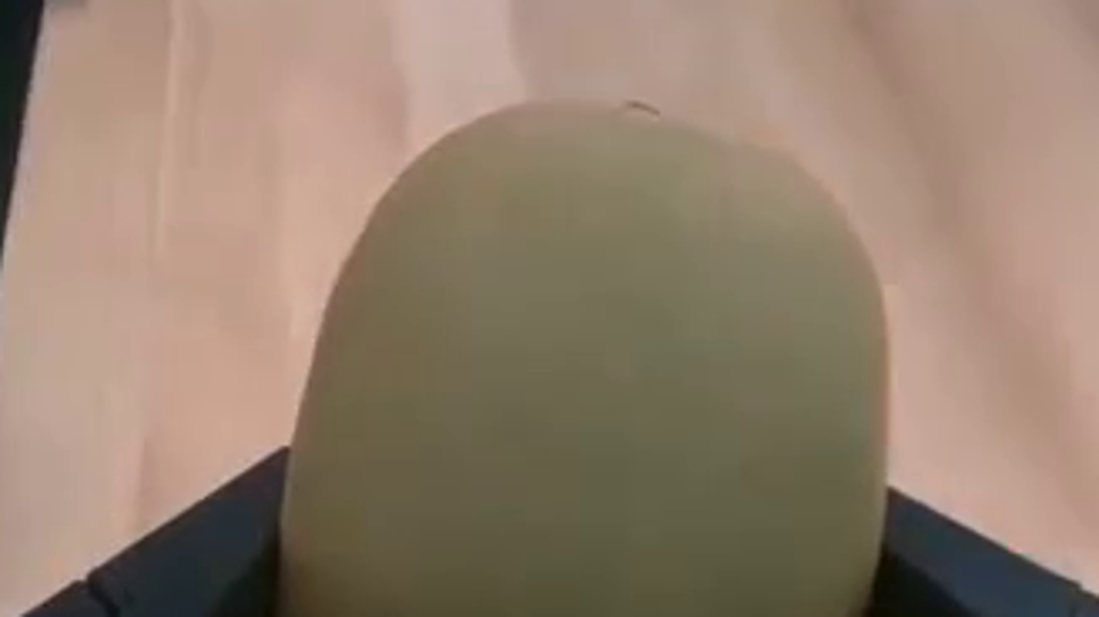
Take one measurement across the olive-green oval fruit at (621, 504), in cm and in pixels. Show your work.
True span ≈ 4.4 cm
Opposite edges: (286, 504), (882, 504)
Span in the image = 882 - 286 = 596 px
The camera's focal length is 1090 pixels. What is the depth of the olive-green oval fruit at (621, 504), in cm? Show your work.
Distance = focal length · true span / span in the image = 1090 · 4.4 / 596 = 8.0 cm
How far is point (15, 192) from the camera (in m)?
0.402
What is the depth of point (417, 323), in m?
0.078
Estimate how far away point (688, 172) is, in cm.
8.1
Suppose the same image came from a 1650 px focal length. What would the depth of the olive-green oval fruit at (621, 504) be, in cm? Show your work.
Distance = focal length · true span / span in the image = 1650 · 4.4 / 596 = 12.2 cm
